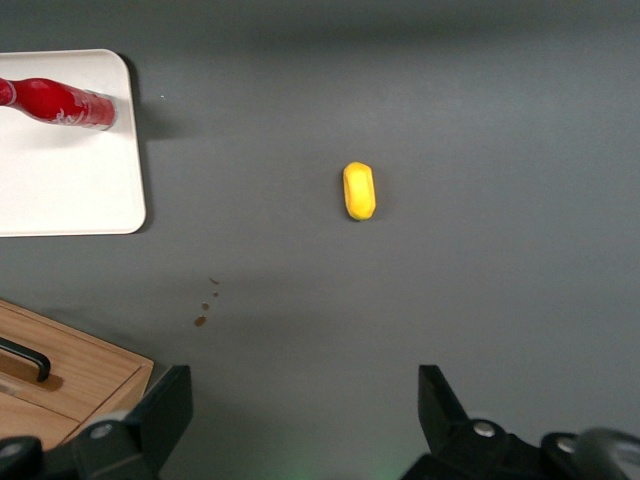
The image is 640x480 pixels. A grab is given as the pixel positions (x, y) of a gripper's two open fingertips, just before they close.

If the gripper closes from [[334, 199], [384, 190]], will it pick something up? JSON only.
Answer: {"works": true}

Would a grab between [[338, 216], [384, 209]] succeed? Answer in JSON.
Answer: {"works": true}

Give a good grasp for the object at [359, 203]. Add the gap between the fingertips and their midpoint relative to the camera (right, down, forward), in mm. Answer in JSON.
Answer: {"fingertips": [[337, 191], [380, 190]], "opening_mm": 62, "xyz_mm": [50, -72, 560]}

